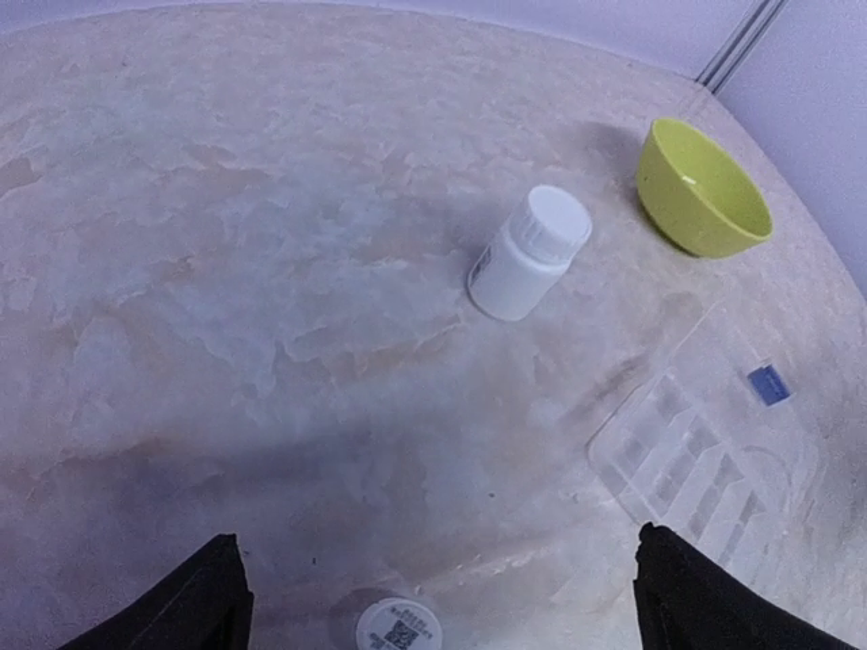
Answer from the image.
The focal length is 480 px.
gripper-frame offset to the lid at (396, 623)? Answer in a sentence.
Getting the fingertips onto the lid at (396, 623) requires moving 1.3 cm left, 5.1 cm down and 1.2 cm forward.
For alignment with the white bottle at (534, 247), how should the TCP move sideways and vertically in the tool frame? Answer in a sentence.
Relative to where the gripper currently aims, the white bottle at (534, 247) lies 3.7 cm right and 3.6 cm up.
Estimate depth: the white bottle at (534, 247). Answer in a sentence.
In this image, the depth of the white bottle at (534, 247) is roughly 17.6 cm.
